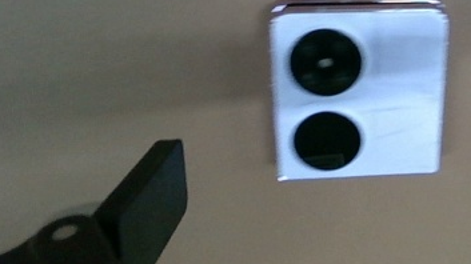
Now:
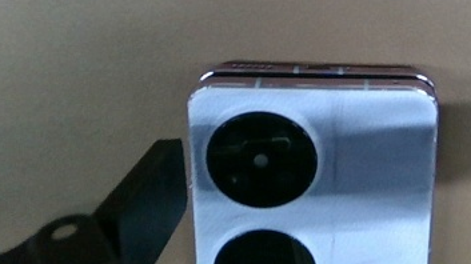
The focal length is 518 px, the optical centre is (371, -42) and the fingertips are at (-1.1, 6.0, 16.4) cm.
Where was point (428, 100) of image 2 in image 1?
[440, 18]
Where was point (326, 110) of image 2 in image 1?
[370, 26]
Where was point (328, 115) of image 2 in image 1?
[372, 29]
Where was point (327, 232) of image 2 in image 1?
[370, 112]
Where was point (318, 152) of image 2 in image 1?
[365, 55]
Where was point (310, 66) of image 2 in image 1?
out of view
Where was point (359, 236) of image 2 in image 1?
[393, 114]
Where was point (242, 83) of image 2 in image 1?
[309, 10]
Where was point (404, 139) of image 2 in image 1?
[424, 44]
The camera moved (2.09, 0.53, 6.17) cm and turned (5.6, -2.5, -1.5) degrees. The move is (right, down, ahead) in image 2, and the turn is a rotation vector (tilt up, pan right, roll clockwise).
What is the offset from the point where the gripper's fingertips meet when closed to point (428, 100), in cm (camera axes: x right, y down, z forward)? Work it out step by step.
Match in image 1: (440, 18)
Lens distortion: small
Corrected for the turn = (440, 18) rotated by (-5.6, 2.5, 1.5) degrees = (462, 73)
Parallax in x = 462 - 428 = 34 px
Pixels from centre = 462 - 371 = 91 px
Depth = (focal length · move right - pixels from centre · move ahead) / parallax = (518 · 2.09 - 91 · 6.17) / 34 = (1082.62 - 561.47) / 34 = 521.15 / 34 = 15.3 cm
Right of the camera = (x - centre x) · depth / focal length = (428 - 371) · 15.3 / 518 = 1.7 cm
Down from the camera = (y - centre y) · depth / focal length = (100 - (-42)) · 15.3 / 518 = 4.2 cm
Offset = (right, down, depth) - fingertips = (1.7, 4.2, 15.3) - (-1.1, 6.0, 16.4) = (2.8, -1.8, -1.1) cm
Would closing now pinch that exact spot? no
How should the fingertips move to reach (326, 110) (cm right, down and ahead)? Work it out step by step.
Match in image 1: (370, 26)
Lens distortion: small
Corrected for the turn = (370, 26) rotated by (-5.6, 2.5, 1.5) degrees = (390, 79)
Parallax in x = 390 - 326 = 64 px
Pixels from centre = 390 - 371 = 19 px
Depth = (focal length · move right - pixels from centre · move ahead) / parallax = (518 · 2.09 - 19 · 6.17) / 64 = (1082.62 - 117.23) / 64 = 965.39 / 64 = 15.1 cm
Right of the camera = (x - centre x) · depth / focal length = (326 - 371) · 15.1 / 518 = -1.3 cm
Down from the camera = (y - centre y) · depth / focal length = (110 - (-42)) · 15.1 / 518 = 4.4 cm
Offset = (right, down, depth) - fingertips = (-1.3, 4.4, 15.1) - (-1.1, 6.0, 16.4) = (-0.2, -1.6, -1.3) cm
Would closing now pinch that exact spot? maybe
